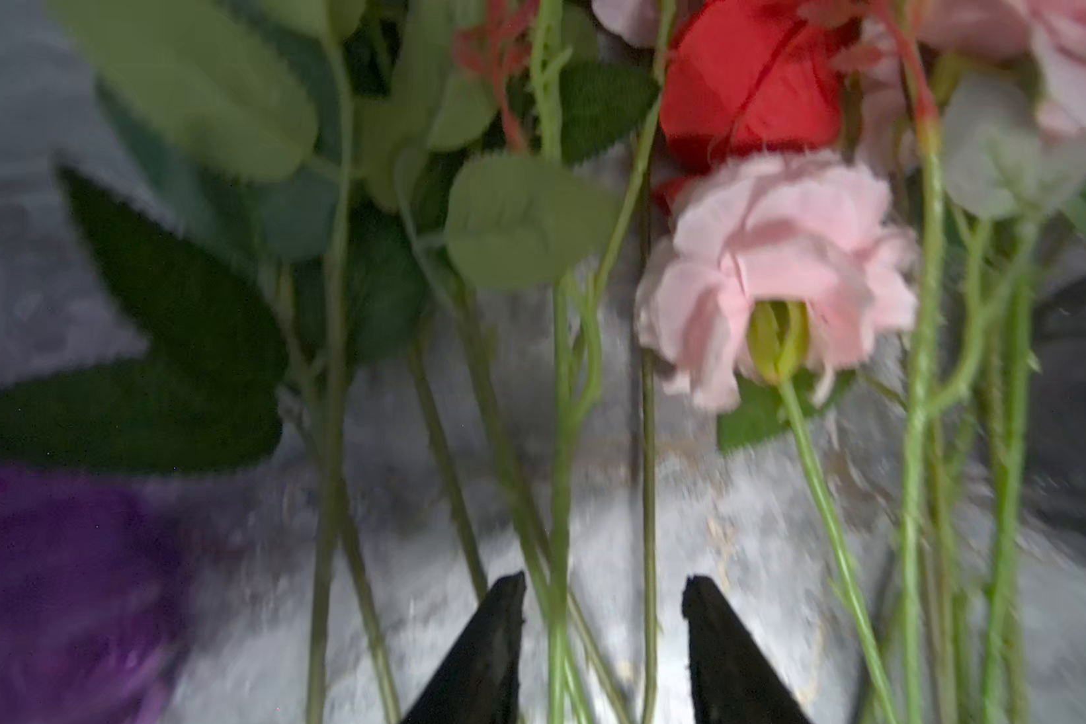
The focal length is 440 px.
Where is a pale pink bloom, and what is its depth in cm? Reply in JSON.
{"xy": [784, 229], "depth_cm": 10.5}
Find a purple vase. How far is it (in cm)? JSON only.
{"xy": [83, 590], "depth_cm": 10.7}
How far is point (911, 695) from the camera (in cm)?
14.0
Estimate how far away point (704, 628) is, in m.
0.081
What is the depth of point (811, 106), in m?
0.122
